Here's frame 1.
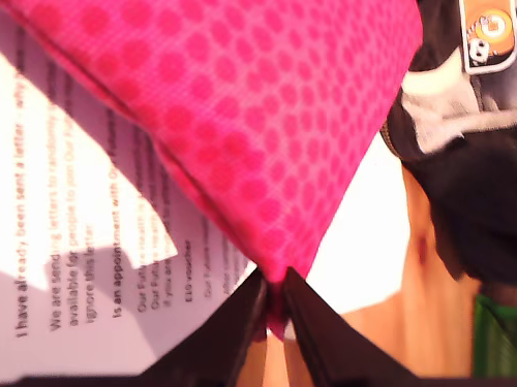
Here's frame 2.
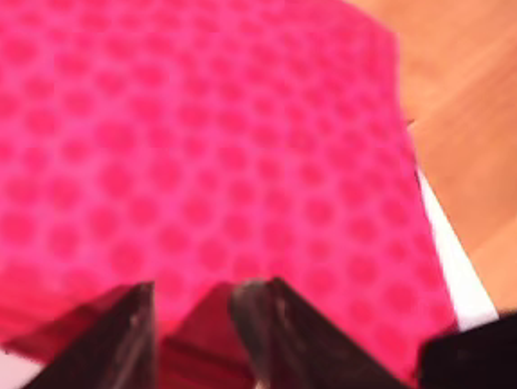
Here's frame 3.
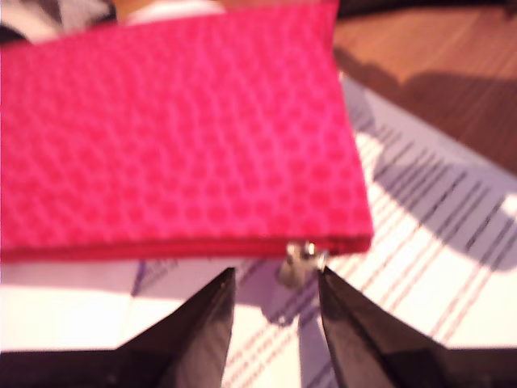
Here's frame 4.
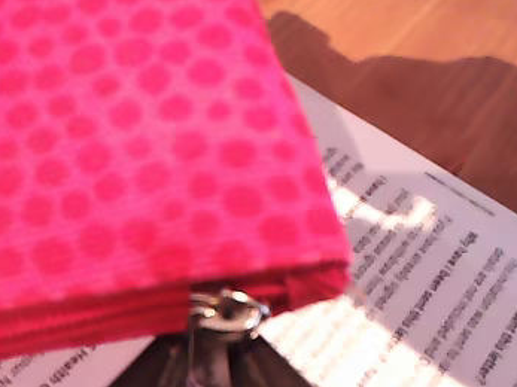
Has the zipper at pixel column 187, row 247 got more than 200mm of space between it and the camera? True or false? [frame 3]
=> False.
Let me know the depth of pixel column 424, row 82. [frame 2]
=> 281mm, roughly.
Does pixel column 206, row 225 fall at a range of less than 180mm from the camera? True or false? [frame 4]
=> True.
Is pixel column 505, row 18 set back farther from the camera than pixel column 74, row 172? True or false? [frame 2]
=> True.
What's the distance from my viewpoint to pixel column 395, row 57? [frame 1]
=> I'd estimate 194mm.
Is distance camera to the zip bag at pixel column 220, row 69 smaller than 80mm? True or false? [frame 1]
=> False.
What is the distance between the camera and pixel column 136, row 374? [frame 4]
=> 105mm or so.
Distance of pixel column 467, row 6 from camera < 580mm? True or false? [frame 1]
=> True.
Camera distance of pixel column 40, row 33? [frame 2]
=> 163mm from the camera.
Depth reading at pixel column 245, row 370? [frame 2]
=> Maybe 137mm.
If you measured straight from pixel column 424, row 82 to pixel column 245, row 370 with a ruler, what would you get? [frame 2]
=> Around 169mm, point to point.
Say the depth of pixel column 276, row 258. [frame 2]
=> 150mm from the camera.
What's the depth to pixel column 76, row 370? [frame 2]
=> The depth is 100mm.
